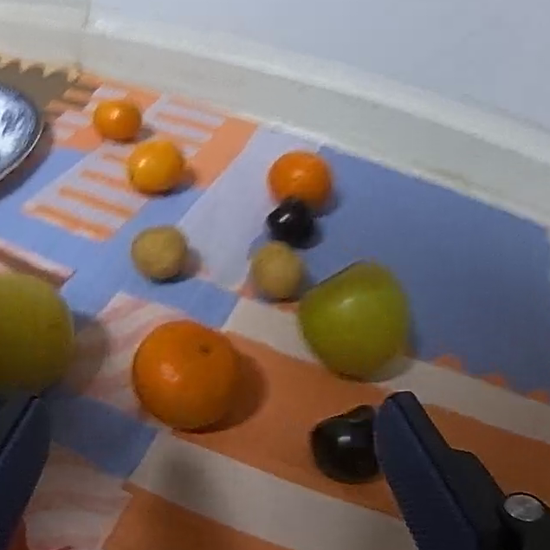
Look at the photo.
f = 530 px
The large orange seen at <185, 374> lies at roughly 18 centimetres from the camera.
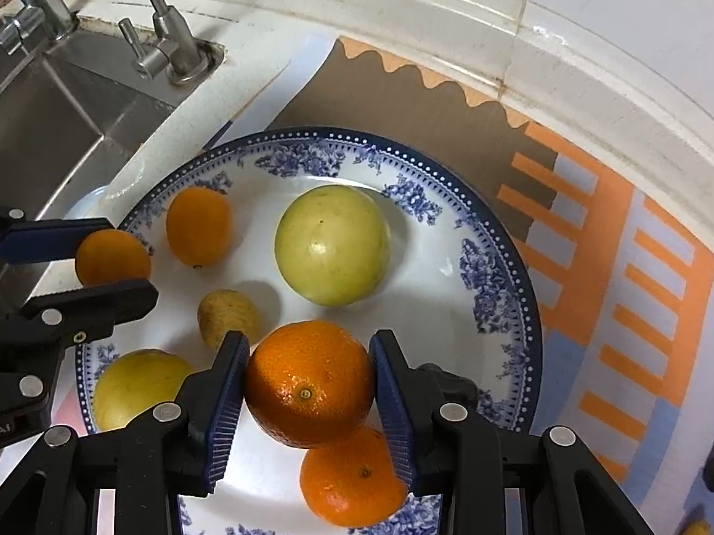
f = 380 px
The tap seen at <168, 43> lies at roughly 24 centimetres from the camera.
